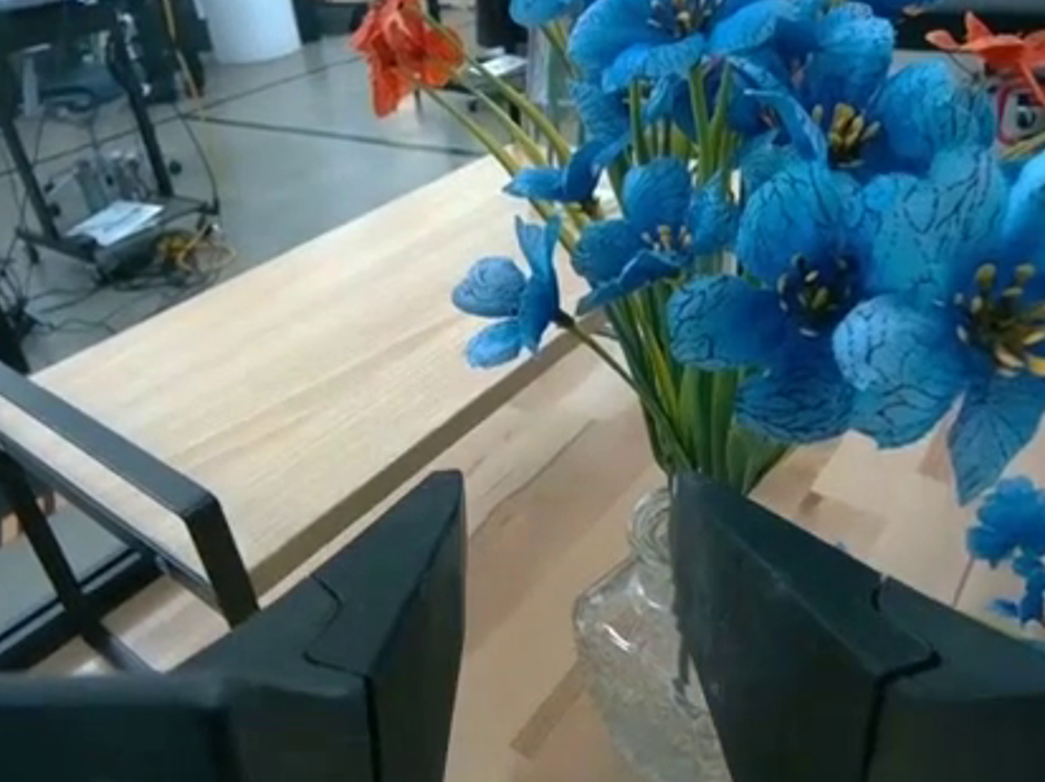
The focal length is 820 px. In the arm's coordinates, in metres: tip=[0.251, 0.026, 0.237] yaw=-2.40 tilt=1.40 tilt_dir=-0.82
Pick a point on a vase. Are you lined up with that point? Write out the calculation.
Vase: pixel (631, 659)
Going straight down, the gripper lands: below the picture
Error right in the picture ≈ 0.032 m
Error up in the picture ≈ 0.106 m
Picture right, in the arm's axes = (cos(yaw), sin(yaw)) = (cos(-2.40), sin(-2.40)) = (-0.737, -0.675)
Picture up, in the arm's axes = (-sin(yaw), cos(yaw)) = (0.675, -0.737)
Move = error right × picture right + error up × picture up = 0.032 × (-0.737, -0.675) + 0.106 × (0.675, -0.737) = (0.048, -0.100) m
Target = tip + move = (0.251, 0.026) + (0.048, -0.100) = (0.299, -0.074) m
Distance to move = √(0.048² + (-0.100)²) = 0.111 m
Lined up (within 0.02 m)? 0.111 ≥ 0.02, so no
